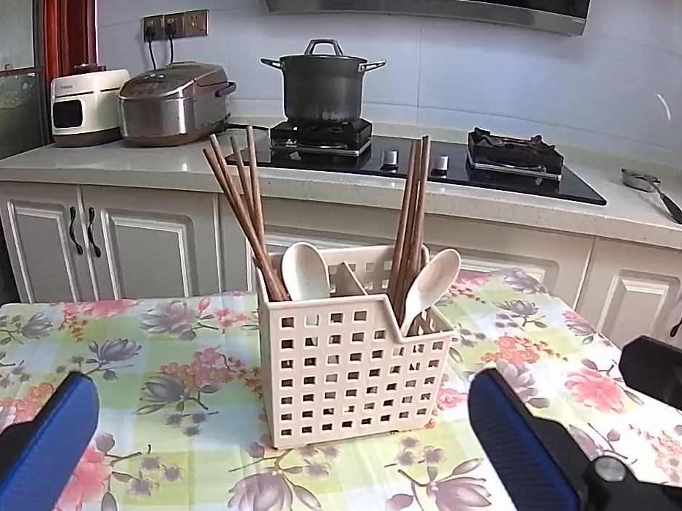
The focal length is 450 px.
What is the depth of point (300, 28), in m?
1.265
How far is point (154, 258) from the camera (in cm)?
103.0
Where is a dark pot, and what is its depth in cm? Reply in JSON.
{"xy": [323, 87], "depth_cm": 96.7}
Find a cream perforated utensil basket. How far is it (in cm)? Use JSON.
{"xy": [340, 374], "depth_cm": 32.7}
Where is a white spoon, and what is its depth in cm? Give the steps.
Position in the image: (437, 275)
Edge pixels: (404, 312), (458, 253)
Span in pixels = √((458 - 404)² + (312 - 253)²) = 80 px
Real span ≈ 6.6 cm
Depth = focal length × real span / span in pixels = 450 × 6.6 / 80 = 37.1 cm
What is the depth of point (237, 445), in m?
0.360
